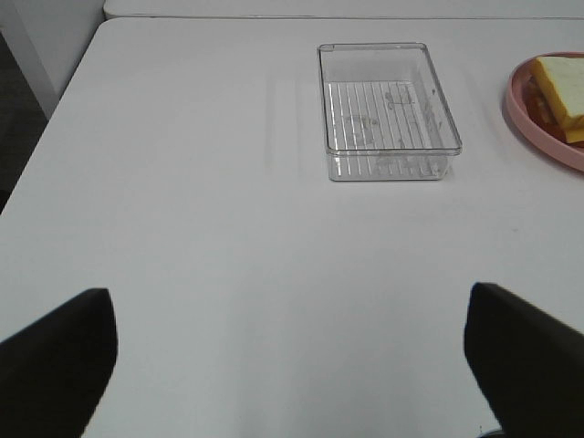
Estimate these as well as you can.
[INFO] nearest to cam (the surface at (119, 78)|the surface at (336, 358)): the surface at (336, 358)
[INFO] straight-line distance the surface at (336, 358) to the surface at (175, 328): 13.2cm
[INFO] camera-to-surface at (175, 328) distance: 37.1cm
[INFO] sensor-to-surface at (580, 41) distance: 64.9cm
